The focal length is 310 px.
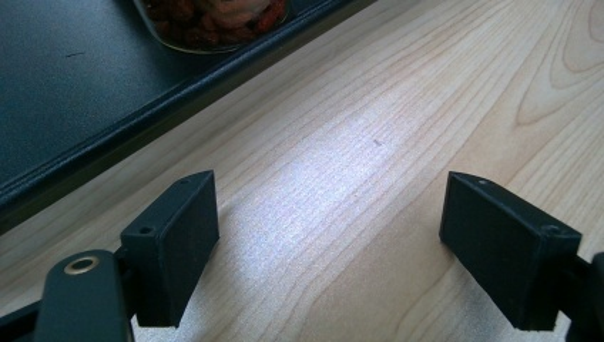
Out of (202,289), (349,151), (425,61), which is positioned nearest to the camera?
(202,289)

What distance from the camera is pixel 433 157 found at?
118mm

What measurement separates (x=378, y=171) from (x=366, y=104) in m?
0.03

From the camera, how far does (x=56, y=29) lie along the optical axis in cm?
14.0

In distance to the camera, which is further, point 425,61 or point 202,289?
point 425,61

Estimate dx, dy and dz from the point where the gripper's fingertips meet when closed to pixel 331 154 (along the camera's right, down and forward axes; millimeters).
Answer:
(2, -14, 5)

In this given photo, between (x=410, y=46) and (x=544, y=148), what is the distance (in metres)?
0.07

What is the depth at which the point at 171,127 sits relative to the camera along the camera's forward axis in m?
0.12

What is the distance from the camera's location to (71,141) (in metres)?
0.11

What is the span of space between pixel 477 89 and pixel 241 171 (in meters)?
0.11

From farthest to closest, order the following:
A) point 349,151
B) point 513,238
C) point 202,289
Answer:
point 349,151
point 202,289
point 513,238

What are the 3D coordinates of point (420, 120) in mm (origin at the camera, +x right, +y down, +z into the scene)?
(49, -21, 126)

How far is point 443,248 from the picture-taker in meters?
0.10

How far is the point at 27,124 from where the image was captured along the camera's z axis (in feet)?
0.38

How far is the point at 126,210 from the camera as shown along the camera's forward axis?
107mm

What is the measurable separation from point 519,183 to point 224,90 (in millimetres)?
120

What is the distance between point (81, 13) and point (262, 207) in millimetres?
131

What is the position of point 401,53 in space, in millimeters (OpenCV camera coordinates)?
(47, -56, 145)

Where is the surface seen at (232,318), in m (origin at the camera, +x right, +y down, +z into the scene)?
(-0.021, 0.044, 0.091)

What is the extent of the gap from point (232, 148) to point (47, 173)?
58 mm

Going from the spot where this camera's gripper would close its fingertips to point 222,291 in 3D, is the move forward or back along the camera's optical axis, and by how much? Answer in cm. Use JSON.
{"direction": "back", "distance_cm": 1.9}

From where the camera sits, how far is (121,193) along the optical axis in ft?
0.36

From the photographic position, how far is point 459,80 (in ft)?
0.45

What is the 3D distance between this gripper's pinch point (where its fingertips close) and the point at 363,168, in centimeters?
1.6

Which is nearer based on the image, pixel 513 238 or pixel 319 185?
pixel 513 238

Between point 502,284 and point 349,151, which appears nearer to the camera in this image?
point 502,284

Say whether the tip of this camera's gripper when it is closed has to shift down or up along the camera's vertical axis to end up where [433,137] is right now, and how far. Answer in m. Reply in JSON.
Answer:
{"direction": "up", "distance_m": 0.021}
